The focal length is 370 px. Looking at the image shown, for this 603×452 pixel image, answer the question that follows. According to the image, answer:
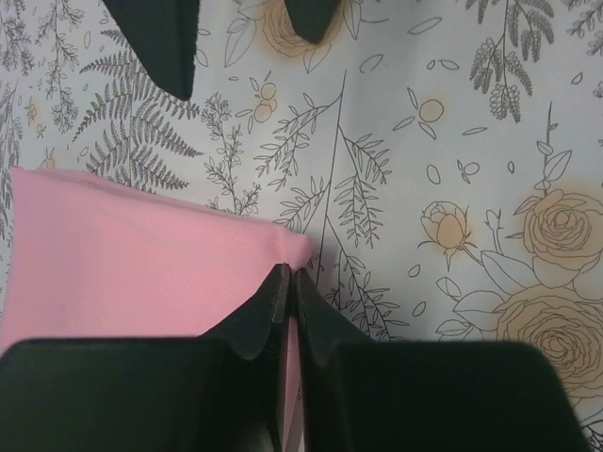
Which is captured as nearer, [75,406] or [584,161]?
[75,406]

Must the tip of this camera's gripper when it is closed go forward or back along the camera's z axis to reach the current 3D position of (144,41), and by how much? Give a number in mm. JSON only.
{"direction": "back", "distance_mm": 54}

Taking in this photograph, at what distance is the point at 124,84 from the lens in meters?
0.215

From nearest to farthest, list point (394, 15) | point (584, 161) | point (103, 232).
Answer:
point (584, 161)
point (394, 15)
point (103, 232)

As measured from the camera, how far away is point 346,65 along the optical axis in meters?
0.162

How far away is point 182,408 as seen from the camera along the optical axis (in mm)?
30

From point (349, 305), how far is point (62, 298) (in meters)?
0.174

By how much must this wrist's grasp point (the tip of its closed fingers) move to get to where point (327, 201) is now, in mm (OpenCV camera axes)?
(16, -30, 16)

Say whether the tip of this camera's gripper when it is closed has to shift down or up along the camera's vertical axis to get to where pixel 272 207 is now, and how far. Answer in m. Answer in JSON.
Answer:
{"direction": "up", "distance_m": 0.028}

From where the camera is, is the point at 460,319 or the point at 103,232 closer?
the point at 460,319

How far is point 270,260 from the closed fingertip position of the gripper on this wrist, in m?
0.018

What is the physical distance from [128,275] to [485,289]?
0.174 metres

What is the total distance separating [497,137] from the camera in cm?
13.8

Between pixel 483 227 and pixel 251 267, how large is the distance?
98 mm

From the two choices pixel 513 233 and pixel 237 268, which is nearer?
pixel 513 233

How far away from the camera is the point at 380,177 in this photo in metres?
0.156

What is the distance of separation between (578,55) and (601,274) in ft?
0.252

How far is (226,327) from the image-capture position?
8.5 centimetres

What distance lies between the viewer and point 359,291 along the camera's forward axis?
0.159 m

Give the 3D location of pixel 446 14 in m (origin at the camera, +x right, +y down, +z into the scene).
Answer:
(0.060, -0.085, 0.145)

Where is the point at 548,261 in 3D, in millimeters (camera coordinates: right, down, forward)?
(92, 11, 131)

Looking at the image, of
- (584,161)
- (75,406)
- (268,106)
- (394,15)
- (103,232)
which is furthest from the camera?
(103,232)

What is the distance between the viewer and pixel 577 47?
0.128 meters

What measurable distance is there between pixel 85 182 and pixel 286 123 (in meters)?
0.132

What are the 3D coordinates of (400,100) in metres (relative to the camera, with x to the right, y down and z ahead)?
(0.044, -0.053, 0.152)

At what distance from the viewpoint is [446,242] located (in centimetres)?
14.5

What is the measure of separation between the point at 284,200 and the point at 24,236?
0.175m
